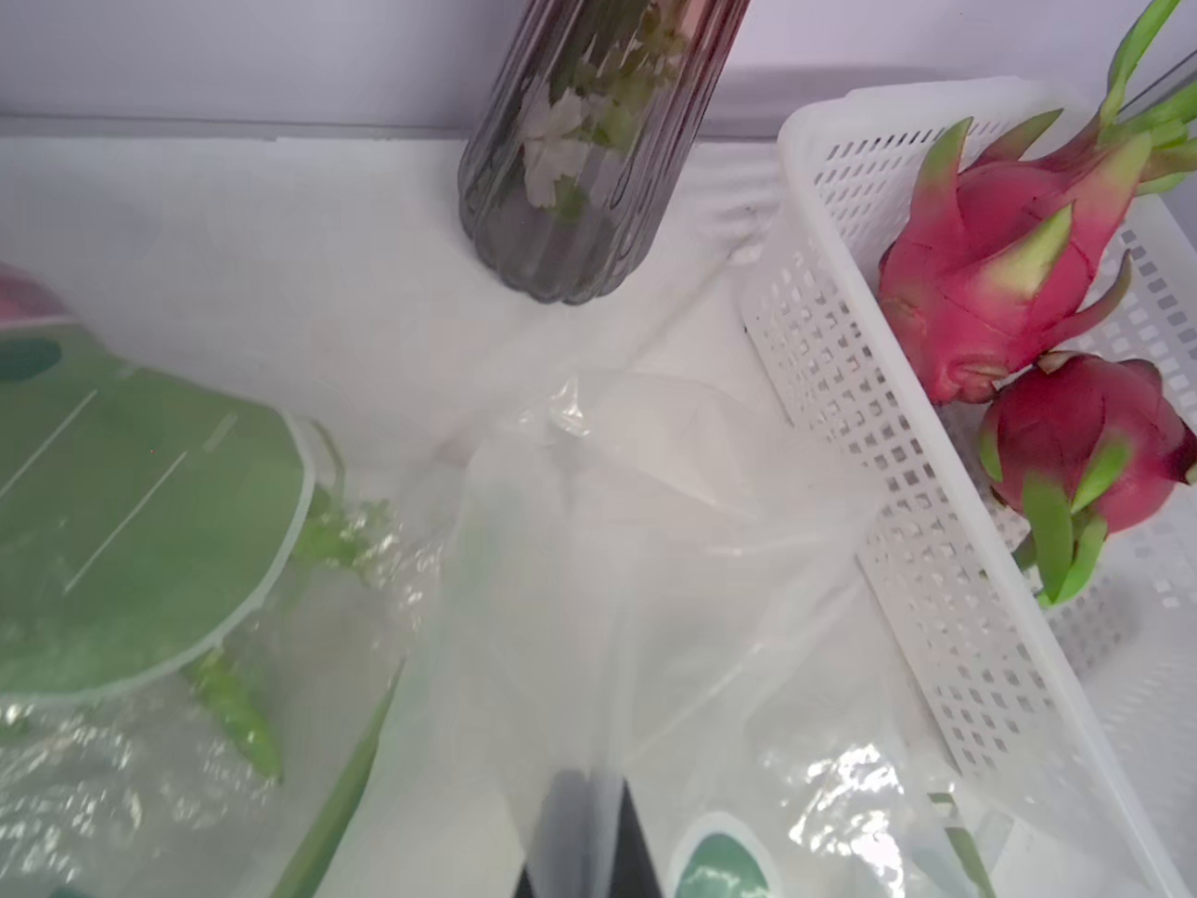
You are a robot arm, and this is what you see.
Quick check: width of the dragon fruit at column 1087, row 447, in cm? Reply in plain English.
I'd estimate 9.0 centimeters.
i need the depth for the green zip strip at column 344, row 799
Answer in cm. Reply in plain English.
20.8 centimeters or so.
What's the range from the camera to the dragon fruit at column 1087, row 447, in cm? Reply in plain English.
About 29.8 centimeters from the camera.
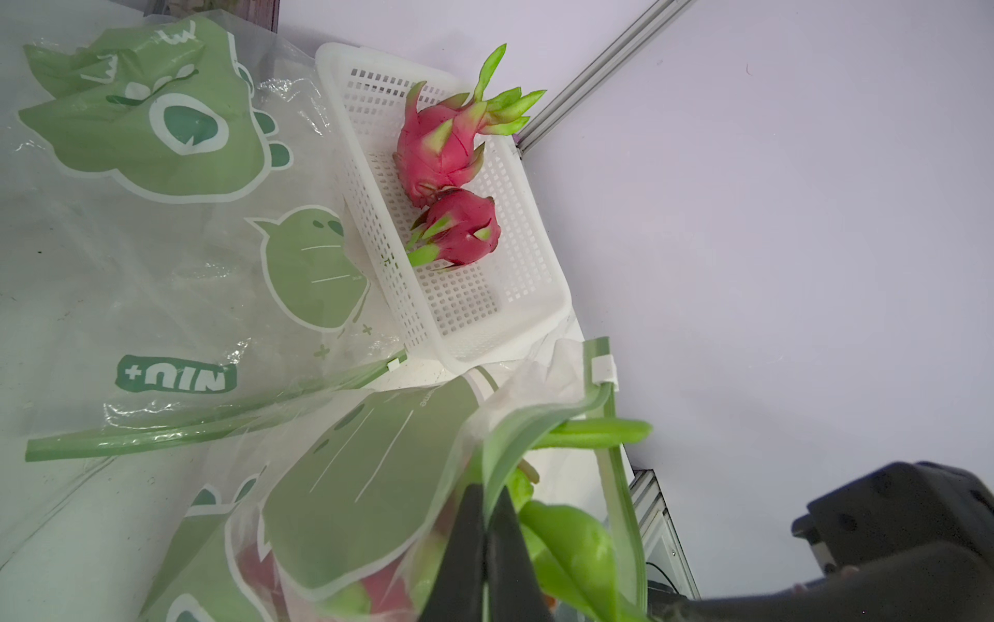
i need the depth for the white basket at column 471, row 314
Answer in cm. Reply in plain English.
50.9 centimeters or so.
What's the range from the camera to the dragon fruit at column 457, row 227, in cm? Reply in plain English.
About 42.6 centimeters from the camera.
